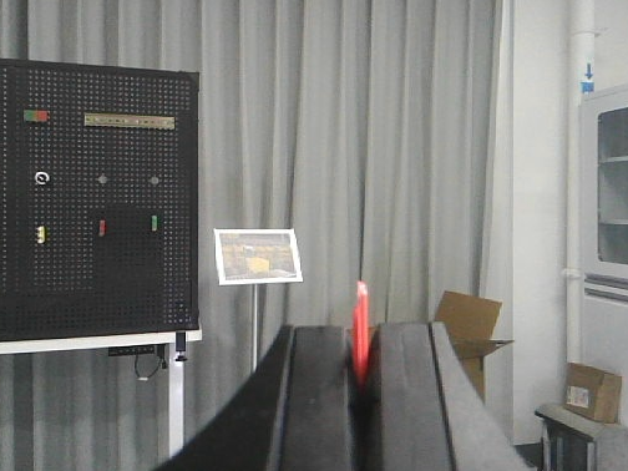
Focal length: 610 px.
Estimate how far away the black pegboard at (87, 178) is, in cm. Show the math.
Real size: about 76.0 cm
Edge pixels: (87, 66), (87, 334)
Size in pixels = 334 - 66 = 268 px
Distance from the camera = focal length * real size / size in pixels = 610 * 76.0 / 268 = 173.0 cm
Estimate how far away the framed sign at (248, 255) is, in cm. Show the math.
Real size: about 28.8 cm
Edge pixels: (215, 257), (297, 254)
Size in pixels = sqrt((297 - 215)^2 + (257 - 254)^2) = 82 px
Distance from the camera = focal length * real size / size in pixels = 610 * 28.8 / 82 = 214.2 cm
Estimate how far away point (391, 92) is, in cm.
280.9
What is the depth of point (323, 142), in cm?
271.4
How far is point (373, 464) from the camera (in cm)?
7.6
